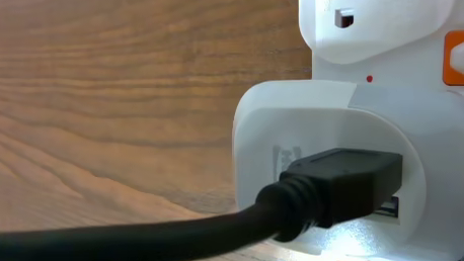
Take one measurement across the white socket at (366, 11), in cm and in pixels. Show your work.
Physical span ~ 4.6 cm
Edge pixels: (299, 11), (450, 11)
Span in pixels = 450 - 299 = 151 px
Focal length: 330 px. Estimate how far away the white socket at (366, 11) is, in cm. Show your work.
Distance from the camera = focal length * physical span / span in pixels = 330 * 4.6 / 151 = 10.1 cm
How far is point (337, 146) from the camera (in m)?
0.08
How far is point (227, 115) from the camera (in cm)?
17.1
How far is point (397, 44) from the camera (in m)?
0.10
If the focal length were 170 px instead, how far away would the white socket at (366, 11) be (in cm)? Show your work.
Distance from the camera = focal length * physical span / span in pixels = 170 * 4.6 / 151 = 5.2 cm
